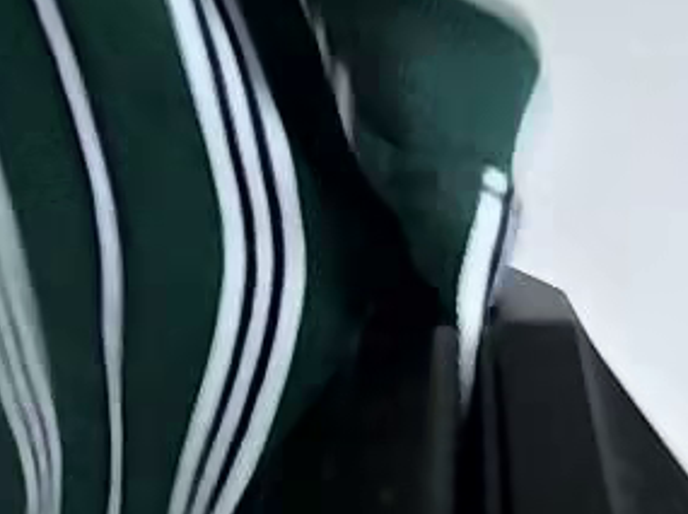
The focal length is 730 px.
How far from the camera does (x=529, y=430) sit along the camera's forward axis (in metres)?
0.062

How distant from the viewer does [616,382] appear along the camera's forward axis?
0.218ft

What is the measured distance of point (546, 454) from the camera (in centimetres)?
6.1

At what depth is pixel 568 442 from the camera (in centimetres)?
6.2
